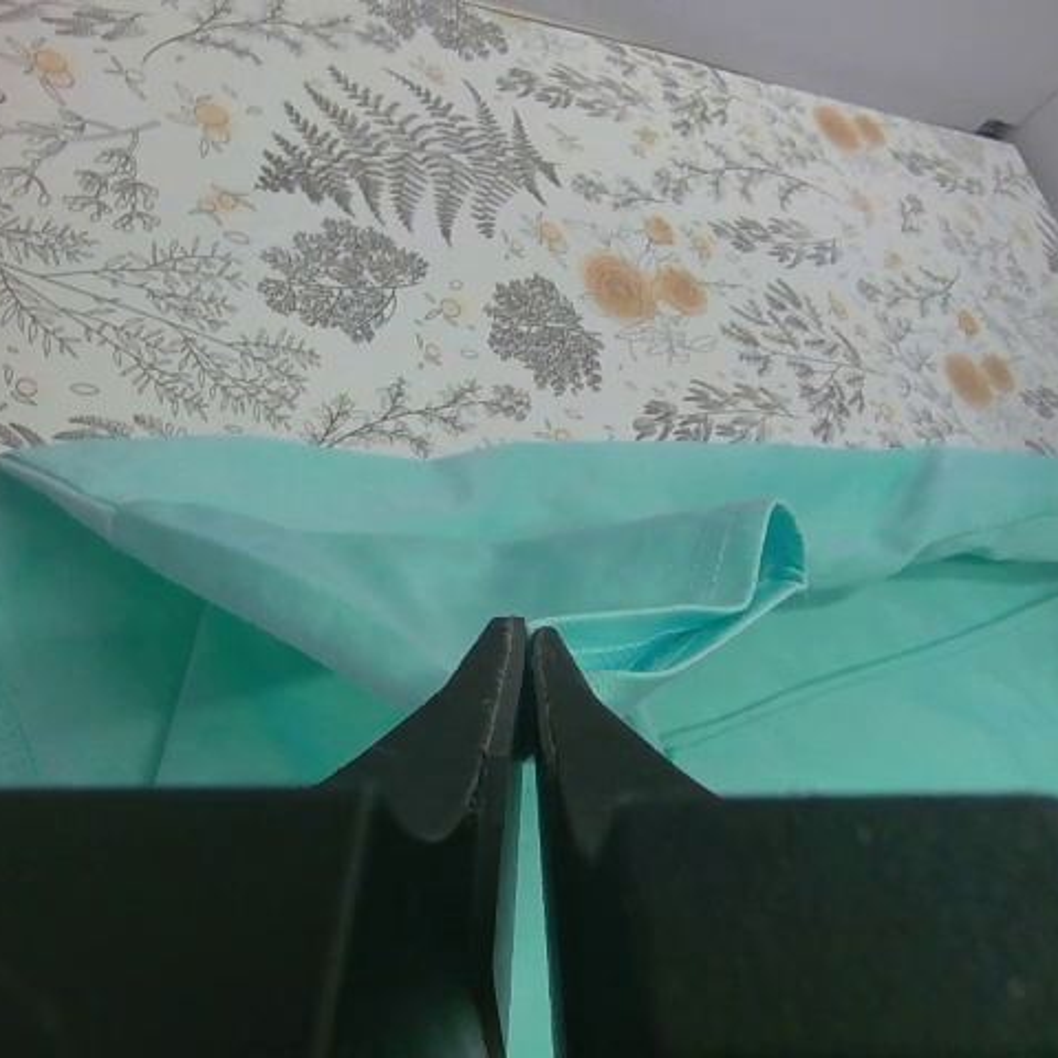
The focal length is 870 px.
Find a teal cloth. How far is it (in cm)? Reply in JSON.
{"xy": [179, 611], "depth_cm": 26.0}
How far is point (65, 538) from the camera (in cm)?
25.5
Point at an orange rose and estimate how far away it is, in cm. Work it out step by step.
Location: (620, 287)
Edge pixels: (590, 260), (649, 319)
Size in pixels = sqrt((649 - 590)^2 + (319 - 260)^2) = 83 px
Physical size ≈ 4.1 cm
Depth = focal length * physical size / size in pixels = 870 * 4.1 / 83 = 43.0 cm
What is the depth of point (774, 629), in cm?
37.7
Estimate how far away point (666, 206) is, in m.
0.464
